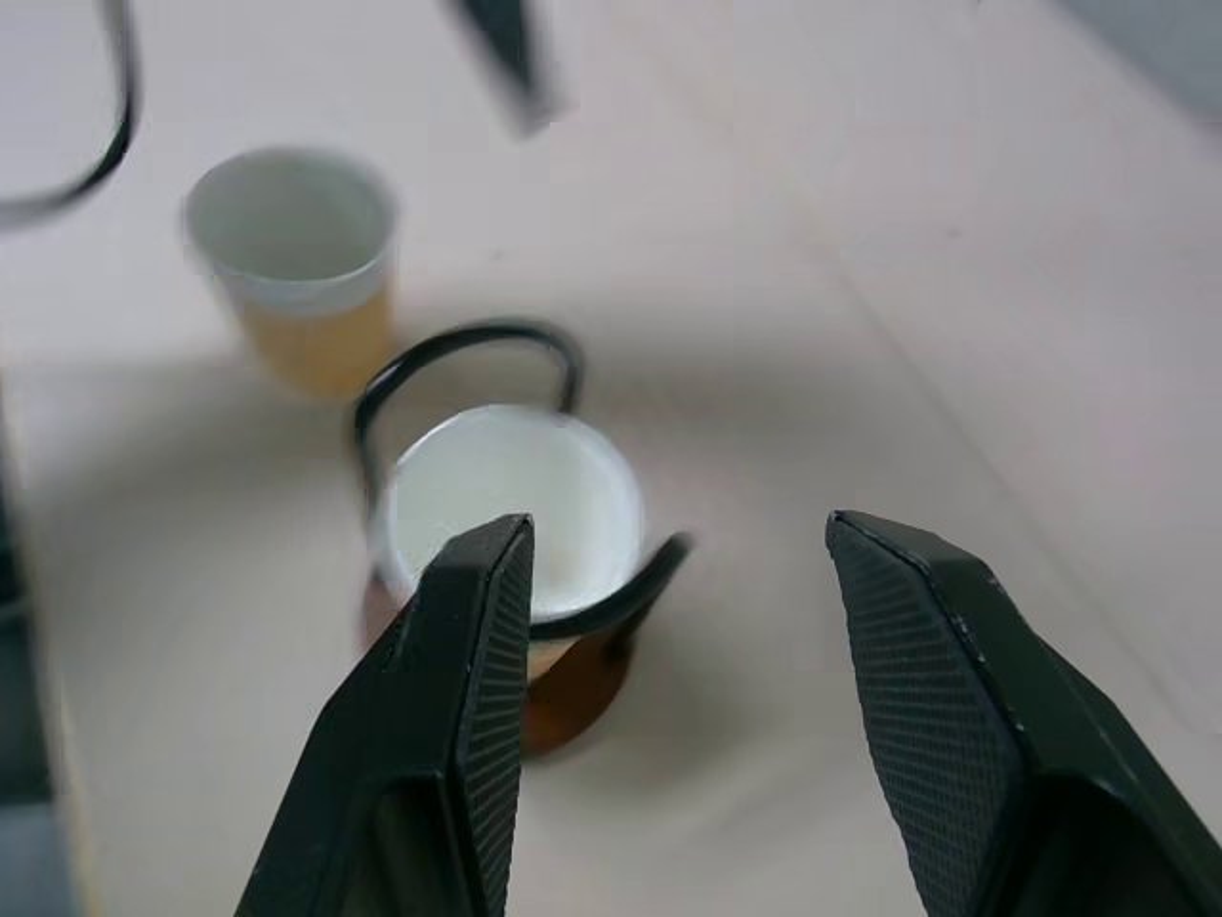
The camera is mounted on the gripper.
breadth of the cup at column 291, row 228 ... 6.8 centimeters
